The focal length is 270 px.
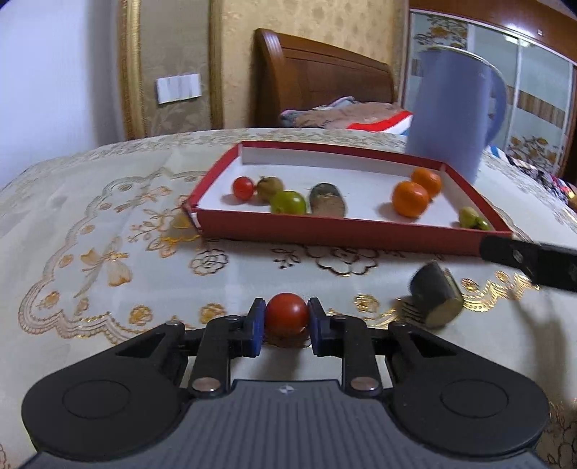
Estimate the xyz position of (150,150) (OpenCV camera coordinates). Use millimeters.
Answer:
(-266, -177, 462)

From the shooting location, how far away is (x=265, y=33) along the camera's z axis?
955 millimetres

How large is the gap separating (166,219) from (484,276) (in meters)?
0.326

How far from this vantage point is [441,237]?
21.6 cm

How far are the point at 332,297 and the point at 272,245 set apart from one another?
74 mm

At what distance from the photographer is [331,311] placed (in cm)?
18.0

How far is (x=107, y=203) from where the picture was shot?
292 mm

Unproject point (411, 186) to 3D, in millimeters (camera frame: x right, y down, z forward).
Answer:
(136, -59, 269)

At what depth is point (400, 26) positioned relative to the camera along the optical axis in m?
2.044

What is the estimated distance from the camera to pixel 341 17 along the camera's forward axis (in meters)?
1.368

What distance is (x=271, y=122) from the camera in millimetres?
1154

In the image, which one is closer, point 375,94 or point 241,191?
point 241,191

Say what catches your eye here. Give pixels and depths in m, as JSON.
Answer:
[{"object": "embroidered tablecloth", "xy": [108, 252], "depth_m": 0.214}, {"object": "red tray", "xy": [324, 234], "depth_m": 0.224}, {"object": "wooden headboard", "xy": [317, 79], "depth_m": 1.297}, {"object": "small red tomato", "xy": [242, 187], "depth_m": 0.282}, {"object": "green tomato", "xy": [288, 202], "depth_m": 0.241}, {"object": "red cherry tomato", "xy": [286, 313], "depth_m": 0.135}]

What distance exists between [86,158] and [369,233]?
584mm

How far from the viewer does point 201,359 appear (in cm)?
7.1

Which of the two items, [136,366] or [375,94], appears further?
[375,94]

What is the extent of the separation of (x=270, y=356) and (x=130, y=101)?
86.2 cm

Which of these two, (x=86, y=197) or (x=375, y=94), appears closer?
(x=86, y=197)
